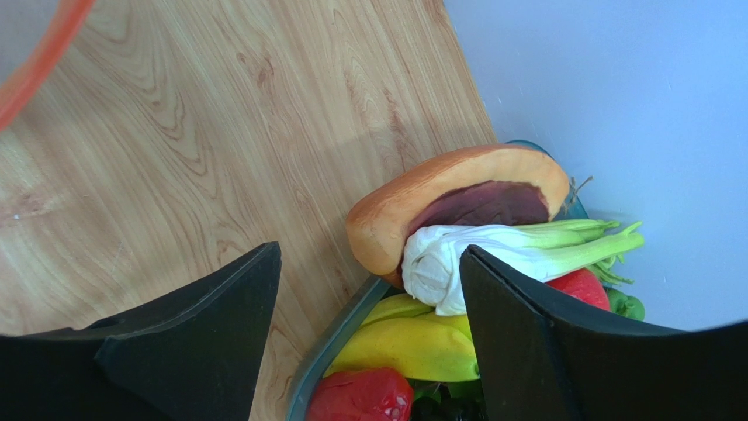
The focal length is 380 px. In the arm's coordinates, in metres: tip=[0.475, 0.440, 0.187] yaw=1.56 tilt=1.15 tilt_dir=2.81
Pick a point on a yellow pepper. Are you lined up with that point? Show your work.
Yellow pepper: at (421, 347)
Going straight down, the gripper lands at: (246, 262)
Offset right in the image ~ 0.050 m
Offset up in the image ~ -0.044 m
Image right, in the arm's axes = (cos(yaw), sin(yaw)) = (cos(1.56), sin(1.56)) = (0.011, 1.000)
Image up, in the arm's axes = (-sin(yaw), cos(yaw)) = (-1.000, 0.011)
Move = offset right * image right + offset up * image up = 0.050 * (0.011, 1.000) + (-0.044) * (-1.000, 0.011) = (0.045, 0.050) m
Goal = tip + move = (0.475, 0.440) + (0.045, 0.050) = (0.520, 0.490) m
Distance to move = sqrt(0.045**2 + 0.050**2) = 0.067 m
Lined up (within 0.02 m)? 0.067 >= 0.02, so no
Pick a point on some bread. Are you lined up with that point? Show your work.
Bread: at (421, 206)
Going straight down, the gripper lands at: (246, 262)
Offset right in the image ~ 0.066 m
Offset up in the image ~ 0.032 m
Image right, in the arm's axes = (cos(yaw), sin(yaw)) = (cos(1.56), sin(1.56)) = (0.011, 1.000)
Image up, in the arm's axes = (-sin(yaw), cos(yaw)) = (-1.000, 0.011)
Move = offset right * image right + offset up * image up = 0.066 * (0.011, 1.000) + 0.032 * (-1.000, 0.011) = (-0.031, 0.066) m
Goal = tip + move = (0.475, 0.440) + (-0.031, 0.066) = (0.444, 0.506) m
Distance to move = sqrt((-0.031)**2 + 0.066**2) = 0.073 m
Lined up (within 0.02 m)? 0.073 >= 0.02, so no
